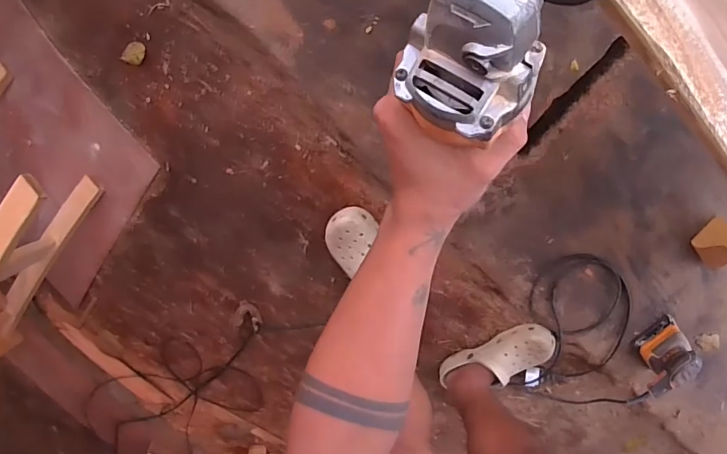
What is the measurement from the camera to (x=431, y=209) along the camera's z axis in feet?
1.02

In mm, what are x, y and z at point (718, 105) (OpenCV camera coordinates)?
(225, -77, 248)

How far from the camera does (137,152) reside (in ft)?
2.95

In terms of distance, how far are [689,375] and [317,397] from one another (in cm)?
81.8

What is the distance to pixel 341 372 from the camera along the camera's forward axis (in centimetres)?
34.1

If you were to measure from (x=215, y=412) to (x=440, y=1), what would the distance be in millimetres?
1246

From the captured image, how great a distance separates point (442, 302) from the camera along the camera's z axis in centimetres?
96.3

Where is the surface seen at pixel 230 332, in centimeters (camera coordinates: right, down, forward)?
(-31.4, 23.9, 108.4)

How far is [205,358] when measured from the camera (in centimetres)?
113.6

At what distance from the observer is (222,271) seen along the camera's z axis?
1024mm

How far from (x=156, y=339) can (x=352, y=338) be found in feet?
3.22

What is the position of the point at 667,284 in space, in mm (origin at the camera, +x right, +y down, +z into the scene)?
(600, 128, 848)

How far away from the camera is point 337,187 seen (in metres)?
0.86

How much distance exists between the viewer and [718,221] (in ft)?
2.49

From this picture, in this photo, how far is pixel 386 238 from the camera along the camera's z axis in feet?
1.10
